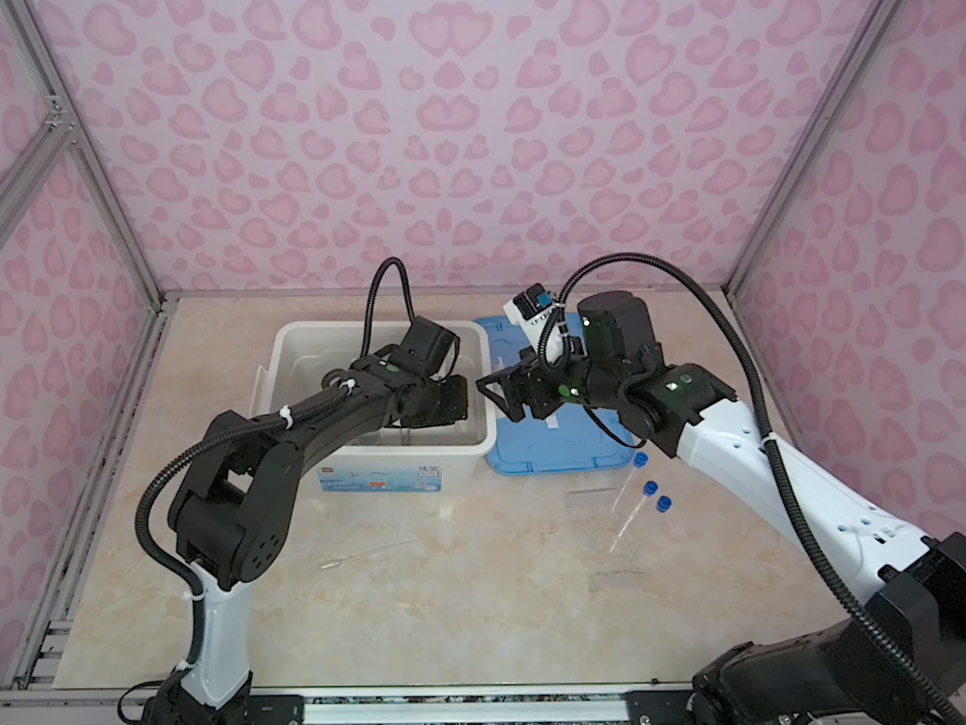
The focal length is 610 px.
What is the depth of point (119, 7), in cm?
85.9
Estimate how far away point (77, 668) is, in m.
0.800
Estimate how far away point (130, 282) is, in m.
1.185
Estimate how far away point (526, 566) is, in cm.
88.1
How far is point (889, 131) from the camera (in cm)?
86.6
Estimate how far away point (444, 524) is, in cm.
92.1
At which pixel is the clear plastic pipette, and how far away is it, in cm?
(328, 564), 88.0 cm
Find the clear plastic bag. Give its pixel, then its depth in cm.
(605, 572), 84.3 cm
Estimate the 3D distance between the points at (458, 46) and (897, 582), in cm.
82.9
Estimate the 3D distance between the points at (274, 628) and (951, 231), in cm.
103.4
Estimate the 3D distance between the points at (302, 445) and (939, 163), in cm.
89.2
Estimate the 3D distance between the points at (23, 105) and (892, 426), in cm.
134.2
